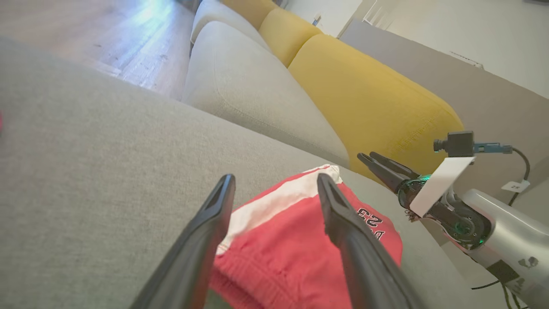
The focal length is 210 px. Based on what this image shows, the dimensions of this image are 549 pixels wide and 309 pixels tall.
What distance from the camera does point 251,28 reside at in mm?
1833

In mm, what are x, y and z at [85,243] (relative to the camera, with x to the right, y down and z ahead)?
(-115, 48, 122)

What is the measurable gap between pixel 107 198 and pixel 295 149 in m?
0.347

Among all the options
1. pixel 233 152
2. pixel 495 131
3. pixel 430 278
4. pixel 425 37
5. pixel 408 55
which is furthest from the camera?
pixel 425 37

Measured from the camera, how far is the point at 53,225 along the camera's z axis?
118mm

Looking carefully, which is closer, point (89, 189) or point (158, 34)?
point (89, 189)

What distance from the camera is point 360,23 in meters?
1.532

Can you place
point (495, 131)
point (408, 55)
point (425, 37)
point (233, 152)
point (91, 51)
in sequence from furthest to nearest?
point (425, 37) > point (408, 55) > point (91, 51) > point (495, 131) > point (233, 152)

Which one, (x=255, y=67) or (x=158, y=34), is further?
(x=158, y=34)

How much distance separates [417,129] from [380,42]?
941 mm

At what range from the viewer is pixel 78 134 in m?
0.170

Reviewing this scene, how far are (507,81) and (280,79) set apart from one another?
87.8 centimetres

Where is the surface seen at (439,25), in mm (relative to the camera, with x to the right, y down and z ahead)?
(1071, -897, 1299)

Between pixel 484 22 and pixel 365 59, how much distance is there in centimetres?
77.9

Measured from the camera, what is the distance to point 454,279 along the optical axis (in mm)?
424

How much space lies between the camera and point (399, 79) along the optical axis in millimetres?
831

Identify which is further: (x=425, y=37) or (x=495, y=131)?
(x=425, y=37)

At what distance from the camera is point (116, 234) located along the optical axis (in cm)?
13.5

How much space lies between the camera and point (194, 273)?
0.061 meters

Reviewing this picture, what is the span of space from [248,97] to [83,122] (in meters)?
0.418

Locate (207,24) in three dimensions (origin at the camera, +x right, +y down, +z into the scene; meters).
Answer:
(-0.387, -0.806, 1.193)

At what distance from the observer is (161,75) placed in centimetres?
111.7

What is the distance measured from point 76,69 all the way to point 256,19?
2597 millimetres
